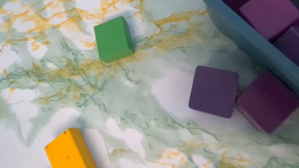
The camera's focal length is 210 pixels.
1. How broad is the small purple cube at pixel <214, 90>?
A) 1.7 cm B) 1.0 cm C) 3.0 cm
C
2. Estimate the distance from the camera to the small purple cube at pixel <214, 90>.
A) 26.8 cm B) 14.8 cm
B
